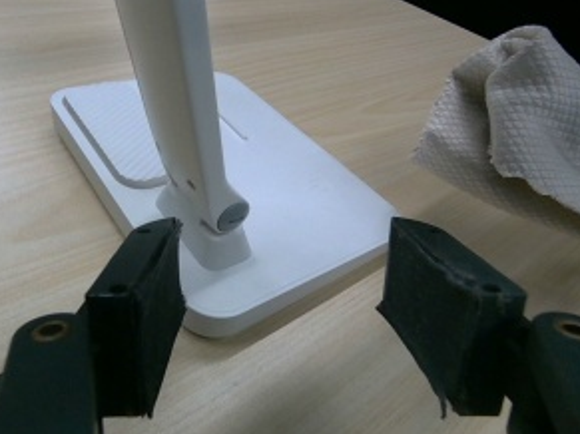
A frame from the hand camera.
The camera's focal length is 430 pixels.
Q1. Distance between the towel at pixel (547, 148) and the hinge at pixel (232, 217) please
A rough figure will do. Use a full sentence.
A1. The straight-line distance between the towel at pixel (547, 148) and the hinge at pixel (232, 217) is 13 centimetres.

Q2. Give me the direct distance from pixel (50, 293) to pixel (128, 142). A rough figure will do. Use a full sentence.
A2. Taking depth into account, pixel (50, 293) and pixel (128, 142) are 8 centimetres apart.

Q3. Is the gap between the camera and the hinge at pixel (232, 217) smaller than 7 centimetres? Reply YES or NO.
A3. NO

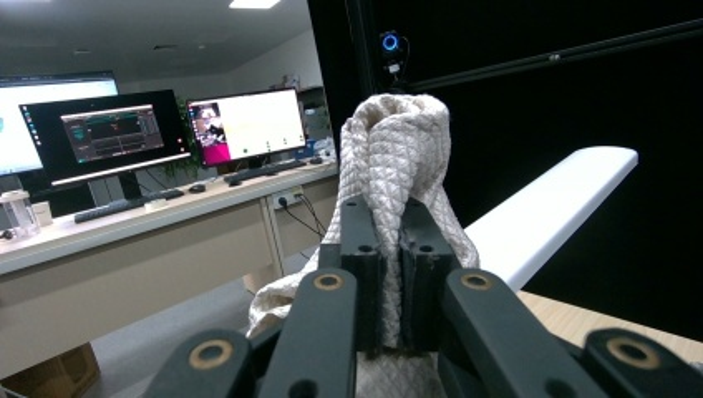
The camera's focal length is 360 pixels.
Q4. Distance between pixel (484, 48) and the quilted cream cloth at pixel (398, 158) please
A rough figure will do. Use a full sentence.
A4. The straight-line distance between pixel (484, 48) and the quilted cream cloth at pixel (398, 158) is 130 centimetres.

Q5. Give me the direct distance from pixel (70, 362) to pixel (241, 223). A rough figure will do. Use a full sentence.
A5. Taking depth into account, pixel (70, 362) and pixel (241, 223) are 90 centimetres apart.

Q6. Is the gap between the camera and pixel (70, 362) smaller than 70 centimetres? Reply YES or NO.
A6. NO

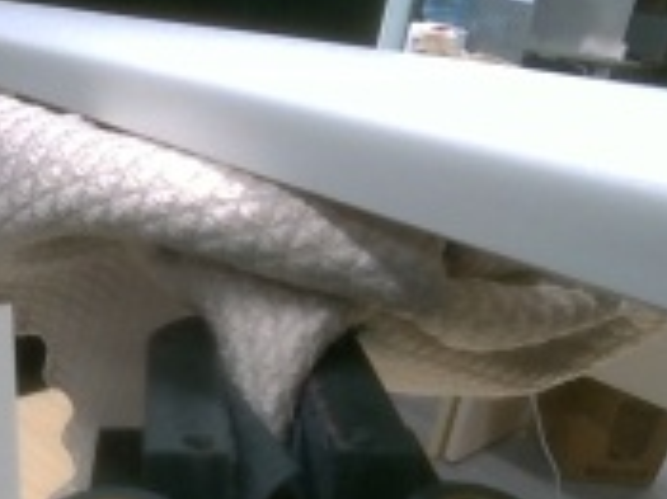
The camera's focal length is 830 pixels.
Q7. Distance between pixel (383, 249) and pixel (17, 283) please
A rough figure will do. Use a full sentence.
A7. The straight-line distance between pixel (383, 249) and pixel (17, 283) is 7 centimetres.

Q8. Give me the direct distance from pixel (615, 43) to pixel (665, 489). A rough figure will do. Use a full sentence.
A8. Taking depth into account, pixel (615, 43) and pixel (665, 489) are 317 centimetres apart.

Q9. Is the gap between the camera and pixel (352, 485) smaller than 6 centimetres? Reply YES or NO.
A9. NO

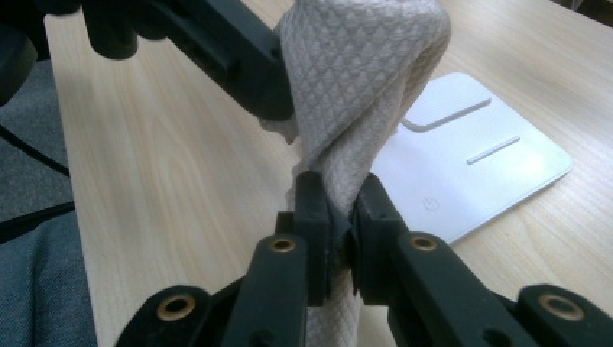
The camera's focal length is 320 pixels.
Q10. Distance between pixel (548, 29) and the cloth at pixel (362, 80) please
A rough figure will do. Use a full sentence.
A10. The straight-line distance between pixel (548, 29) and the cloth at pixel (362, 80) is 44 centimetres.

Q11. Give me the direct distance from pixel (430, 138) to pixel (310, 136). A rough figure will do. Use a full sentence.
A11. Taking depth into account, pixel (430, 138) and pixel (310, 136) are 17 centimetres apart.

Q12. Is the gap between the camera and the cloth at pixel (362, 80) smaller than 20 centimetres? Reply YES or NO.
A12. YES

